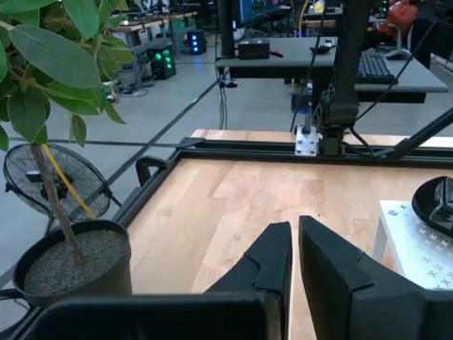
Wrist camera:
How do I get my jaws over to the potted plant? Need all three directions. Round it.
13cm left / 6cm up / 8cm forward
